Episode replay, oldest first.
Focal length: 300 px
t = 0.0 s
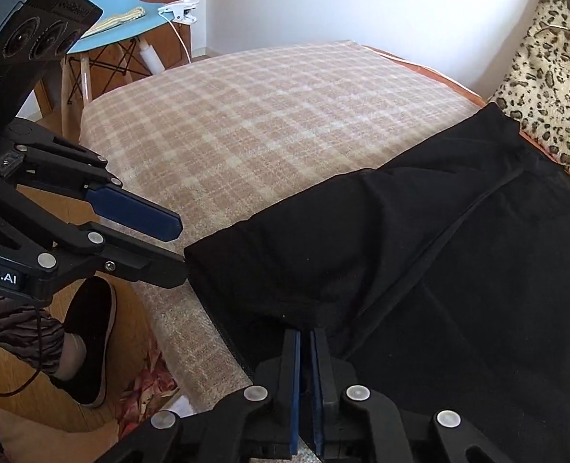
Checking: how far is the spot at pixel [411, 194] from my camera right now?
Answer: ~203 mm
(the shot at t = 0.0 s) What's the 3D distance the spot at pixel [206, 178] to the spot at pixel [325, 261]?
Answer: ~117 mm
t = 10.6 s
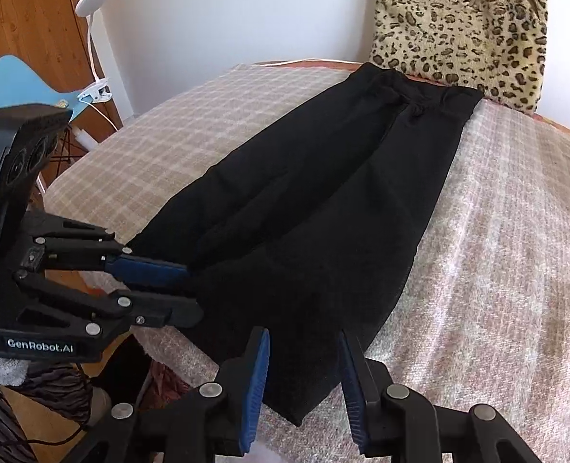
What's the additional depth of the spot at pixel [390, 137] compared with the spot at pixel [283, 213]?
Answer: ~64 mm
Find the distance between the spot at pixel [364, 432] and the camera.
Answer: ~62 mm
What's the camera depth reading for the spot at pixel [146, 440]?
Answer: ~58 mm
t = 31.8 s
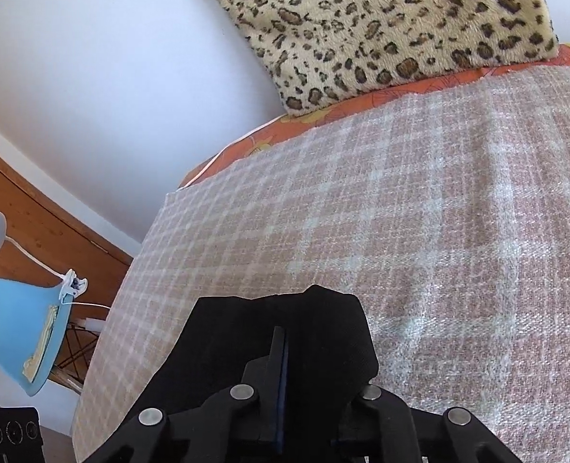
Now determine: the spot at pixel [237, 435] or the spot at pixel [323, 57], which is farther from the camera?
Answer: the spot at pixel [323, 57]
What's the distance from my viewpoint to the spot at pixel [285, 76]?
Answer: ~357 mm
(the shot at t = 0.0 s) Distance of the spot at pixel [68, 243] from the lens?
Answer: ~88 mm
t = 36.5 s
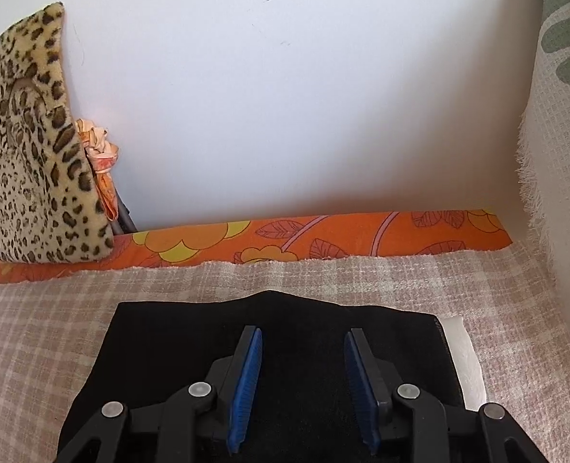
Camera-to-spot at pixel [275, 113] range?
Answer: ~328 mm
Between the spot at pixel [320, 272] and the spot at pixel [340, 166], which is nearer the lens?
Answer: the spot at pixel [320, 272]
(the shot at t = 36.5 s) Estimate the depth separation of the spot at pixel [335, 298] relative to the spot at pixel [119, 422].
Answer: ~186 mm
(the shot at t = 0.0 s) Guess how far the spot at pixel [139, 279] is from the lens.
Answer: ~121 mm
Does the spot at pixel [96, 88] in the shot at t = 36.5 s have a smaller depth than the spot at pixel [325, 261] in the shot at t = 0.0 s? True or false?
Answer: false
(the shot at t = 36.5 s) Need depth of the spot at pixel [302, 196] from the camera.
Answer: ~402 mm
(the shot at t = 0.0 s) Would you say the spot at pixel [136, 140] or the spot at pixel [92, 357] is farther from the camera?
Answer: the spot at pixel [92, 357]
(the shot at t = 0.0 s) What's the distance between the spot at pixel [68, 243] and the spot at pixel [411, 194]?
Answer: ~209 mm
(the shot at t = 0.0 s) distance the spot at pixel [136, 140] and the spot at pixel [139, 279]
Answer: ~203 mm
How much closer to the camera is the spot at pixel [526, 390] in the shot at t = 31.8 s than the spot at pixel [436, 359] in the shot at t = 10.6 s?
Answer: 62 mm
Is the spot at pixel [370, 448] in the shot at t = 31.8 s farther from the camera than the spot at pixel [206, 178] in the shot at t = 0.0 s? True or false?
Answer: false
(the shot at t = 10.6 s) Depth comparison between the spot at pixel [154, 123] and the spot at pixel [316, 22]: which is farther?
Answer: the spot at pixel [316, 22]
